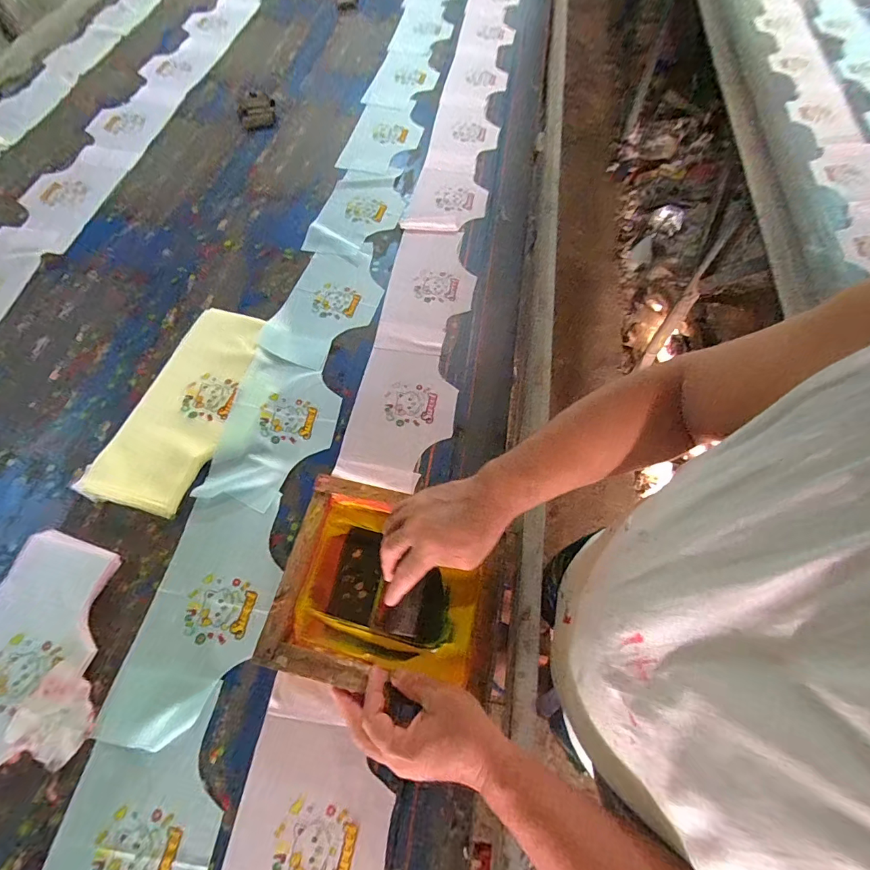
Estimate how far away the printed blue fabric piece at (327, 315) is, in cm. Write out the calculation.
Edge pixels: (365, 253), (289, 363)
Real size: about 22.9 cm
Size in the image = sqrt((365 - 289)^2 + (363 - 253)^2) = 134 px
Focal length: about 430 px
Distance = focal length * real size / size in the image = 430 * 22.9 / 134 = 73.5 cm
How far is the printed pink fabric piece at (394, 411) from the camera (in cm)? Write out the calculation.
Edge pixels: (423, 352), (381, 487)
Real size: about 21.7 cm
Size in the image = sqrt((423 - 381)^2 + (487 - 352)^2) = 141 px
Distance = focal length * real size / size in the image = 430 * 21.7 / 141 = 66.2 cm
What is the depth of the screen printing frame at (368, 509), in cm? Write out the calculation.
Edge pixels: (277, 587), (496, 649)
Real size: about 27.9 cm
Size in the image = sqrt((496 - 277)^2 + (649 - 587)^2) = 228 px
Distance = focal length * real size / size in the image = 430 * 27.9 / 228 = 52.6 cm
